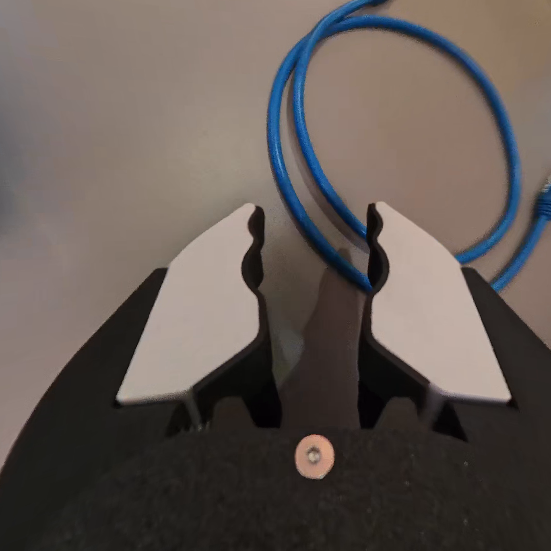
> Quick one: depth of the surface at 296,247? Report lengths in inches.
about 6.3 in
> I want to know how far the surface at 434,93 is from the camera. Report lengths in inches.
about 7.3 in
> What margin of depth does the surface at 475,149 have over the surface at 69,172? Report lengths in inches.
about 1.8 in
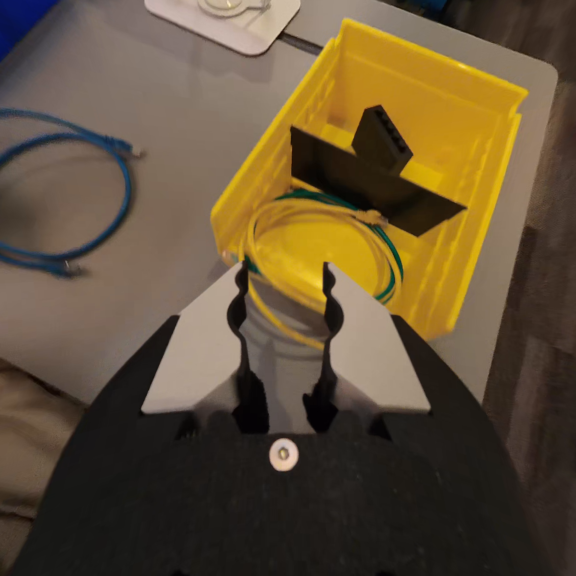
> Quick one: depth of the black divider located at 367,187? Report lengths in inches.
about 10.8 in
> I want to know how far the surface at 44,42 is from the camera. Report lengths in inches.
about 14.6 in
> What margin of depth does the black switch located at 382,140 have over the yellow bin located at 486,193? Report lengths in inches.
about 2.5 in
